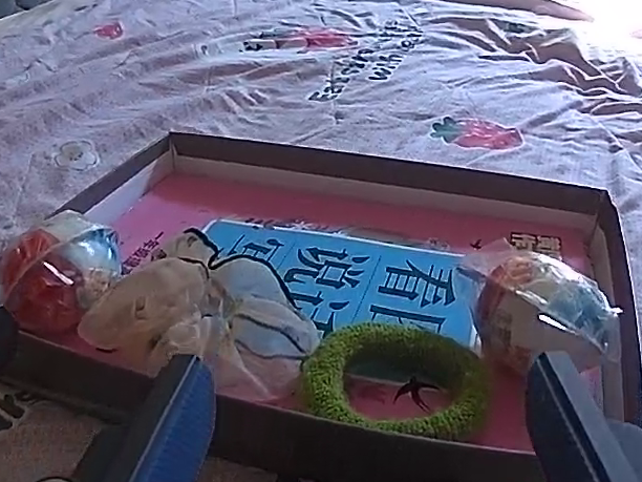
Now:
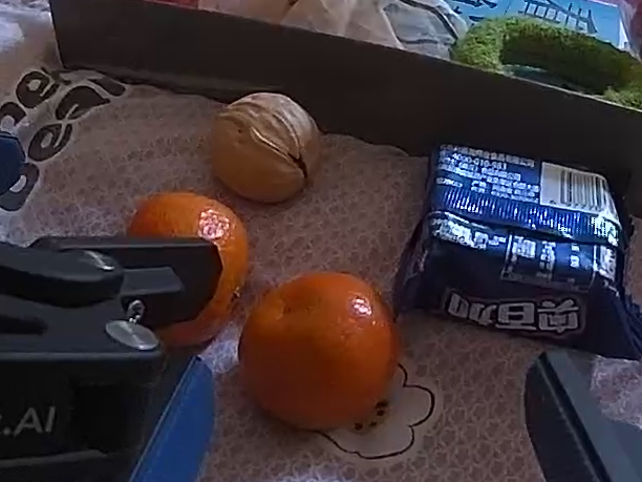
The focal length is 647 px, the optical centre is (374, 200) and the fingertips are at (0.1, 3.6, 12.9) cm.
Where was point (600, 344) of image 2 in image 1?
out of view
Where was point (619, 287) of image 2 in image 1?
out of view
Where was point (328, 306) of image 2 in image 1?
out of view
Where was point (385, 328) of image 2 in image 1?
out of view
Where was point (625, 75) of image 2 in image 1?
[461, 379]
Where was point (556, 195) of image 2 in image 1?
out of view
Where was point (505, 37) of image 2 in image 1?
[348, 353]
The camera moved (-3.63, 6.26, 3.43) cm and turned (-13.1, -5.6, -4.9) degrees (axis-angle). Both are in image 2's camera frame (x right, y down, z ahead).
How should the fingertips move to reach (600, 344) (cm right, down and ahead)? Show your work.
In image 1: out of view, so can't triangulate
Depth by eye ≈ 15.3 cm
Right of the camera ≈ 5.7 cm
Down from the camera ≈ 3.6 cm
Offset = (right, down, depth) − fingertips = (5.7, 3.6, 15.3) − (0.1, 3.6, 12.9) = (5.6, 0.0, 2.4) cm
Between the fingers? no
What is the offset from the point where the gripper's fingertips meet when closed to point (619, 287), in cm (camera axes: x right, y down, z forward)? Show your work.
In image 1: out of view, so can't triangulate
Depth by eye ≈ 14.8 cm
Right of the camera ≈ 5.9 cm
Down from the camera ≈ 2.1 cm
Offset = (right, down, depth) − fingertips = (5.9, 2.1, 14.8) − (0.1, 3.6, 12.9) = (5.8, -1.5, 1.9) cm
Between the fingers? no
